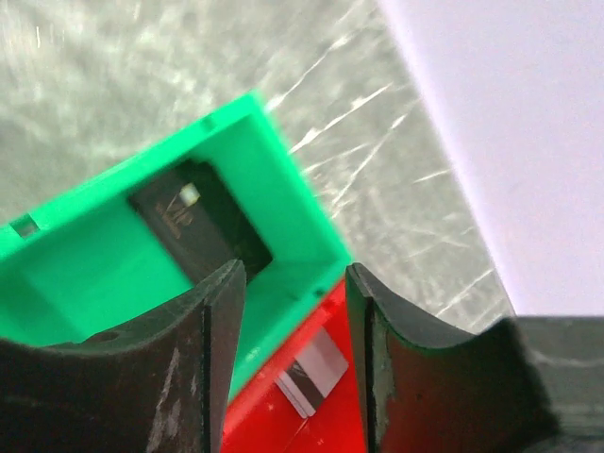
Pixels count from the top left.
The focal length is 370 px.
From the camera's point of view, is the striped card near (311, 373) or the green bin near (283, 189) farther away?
the striped card
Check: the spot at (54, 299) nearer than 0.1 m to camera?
no
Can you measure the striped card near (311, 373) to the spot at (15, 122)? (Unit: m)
~0.256 m
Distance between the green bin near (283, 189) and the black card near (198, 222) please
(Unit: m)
~0.071 m
